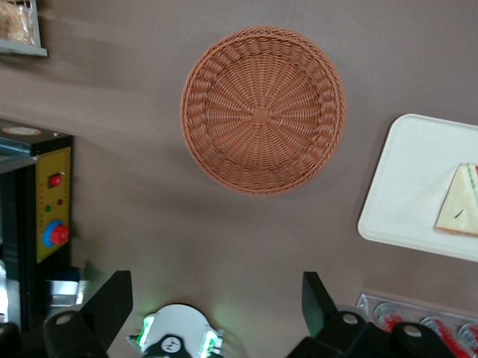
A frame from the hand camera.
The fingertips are 445 mm off the table.
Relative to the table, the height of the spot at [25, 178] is 136 mm.
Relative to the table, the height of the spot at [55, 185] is 65 mm.
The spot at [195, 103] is 38 mm above the table.
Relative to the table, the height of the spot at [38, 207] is 113 mm.
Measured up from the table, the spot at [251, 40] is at 49 mm.
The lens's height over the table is 583 mm.
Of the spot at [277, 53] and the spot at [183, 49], the spot at [183, 49] is lower.
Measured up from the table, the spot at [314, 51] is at 60 mm.
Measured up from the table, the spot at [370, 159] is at 0 mm.
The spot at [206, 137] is 22 mm above the table.
